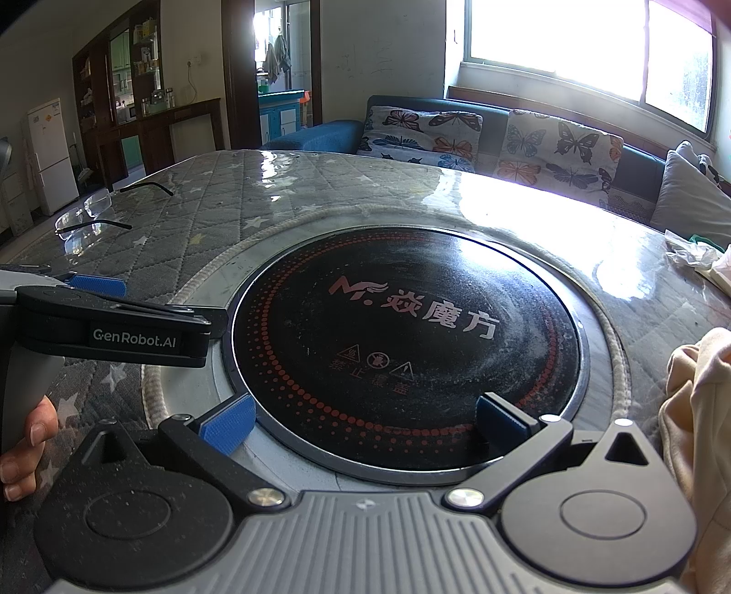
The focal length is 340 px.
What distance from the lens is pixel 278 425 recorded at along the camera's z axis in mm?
146

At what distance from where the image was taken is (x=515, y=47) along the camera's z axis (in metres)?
1.694

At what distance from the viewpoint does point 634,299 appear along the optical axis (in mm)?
221

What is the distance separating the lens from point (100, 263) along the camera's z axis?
0.263 meters

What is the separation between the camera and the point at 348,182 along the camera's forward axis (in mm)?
403

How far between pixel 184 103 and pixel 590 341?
10.436 ft

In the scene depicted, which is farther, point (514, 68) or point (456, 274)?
point (514, 68)

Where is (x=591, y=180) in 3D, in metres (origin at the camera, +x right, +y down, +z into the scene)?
(1.080, -0.649, 1.260)

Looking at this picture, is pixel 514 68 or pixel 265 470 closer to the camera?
pixel 265 470

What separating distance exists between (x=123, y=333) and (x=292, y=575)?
0.108 m

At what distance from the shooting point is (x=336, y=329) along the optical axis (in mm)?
197

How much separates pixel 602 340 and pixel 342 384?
0.173 metres

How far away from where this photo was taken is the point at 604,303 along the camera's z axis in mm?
216

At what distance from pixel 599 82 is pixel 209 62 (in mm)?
2928

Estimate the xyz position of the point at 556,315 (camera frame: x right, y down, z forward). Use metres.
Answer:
(0.131, 0.000, 0.208)

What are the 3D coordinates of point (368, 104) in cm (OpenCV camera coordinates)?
(1.6, -120.0, 166.3)

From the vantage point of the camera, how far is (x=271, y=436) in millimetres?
142

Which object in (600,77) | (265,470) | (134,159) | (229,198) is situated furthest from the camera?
(134,159)

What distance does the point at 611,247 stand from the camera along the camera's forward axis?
29.4cm

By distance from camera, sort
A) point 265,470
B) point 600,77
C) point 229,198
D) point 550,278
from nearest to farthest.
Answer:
point 265,470
point 550,278
point 229,198
point 600,77

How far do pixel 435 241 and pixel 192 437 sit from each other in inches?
9.92

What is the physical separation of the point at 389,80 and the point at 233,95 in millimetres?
1254

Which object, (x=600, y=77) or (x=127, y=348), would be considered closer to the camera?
(x=127, y=348)
